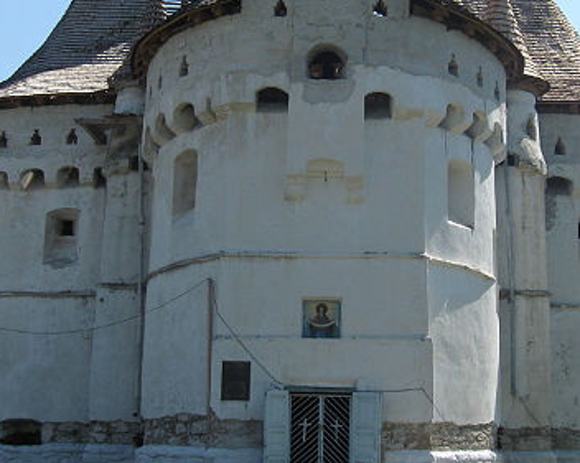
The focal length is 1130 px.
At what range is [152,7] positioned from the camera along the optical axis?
2612cm

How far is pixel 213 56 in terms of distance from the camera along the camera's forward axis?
20461mm

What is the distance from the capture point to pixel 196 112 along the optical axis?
66.9 feet

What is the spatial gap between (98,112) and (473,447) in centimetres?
1183

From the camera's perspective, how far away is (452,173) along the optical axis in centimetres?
2108

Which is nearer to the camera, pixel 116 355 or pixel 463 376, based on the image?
pixel 463 376

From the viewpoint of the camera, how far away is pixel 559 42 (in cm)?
2842

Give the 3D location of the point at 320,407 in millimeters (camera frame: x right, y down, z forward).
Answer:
(502, 2891, 18738)

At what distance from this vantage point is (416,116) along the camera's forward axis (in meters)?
19.8

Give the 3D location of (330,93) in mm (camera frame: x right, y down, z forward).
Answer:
(699, -2397, 19436)

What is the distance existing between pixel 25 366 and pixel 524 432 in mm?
10839

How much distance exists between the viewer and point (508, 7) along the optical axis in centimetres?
2474

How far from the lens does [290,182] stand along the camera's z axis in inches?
761

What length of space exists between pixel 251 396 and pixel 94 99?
997 cm

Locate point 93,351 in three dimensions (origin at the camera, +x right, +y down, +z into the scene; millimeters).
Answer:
(-4103, 2498, 23740)

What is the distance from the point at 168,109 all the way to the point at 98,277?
17.4 ft

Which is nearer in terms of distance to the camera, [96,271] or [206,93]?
[206,93]

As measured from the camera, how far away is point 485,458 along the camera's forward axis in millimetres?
19912

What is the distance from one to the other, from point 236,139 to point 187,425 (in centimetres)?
500

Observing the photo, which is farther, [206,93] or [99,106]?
[99,106]

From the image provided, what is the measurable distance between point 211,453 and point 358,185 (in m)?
5.10
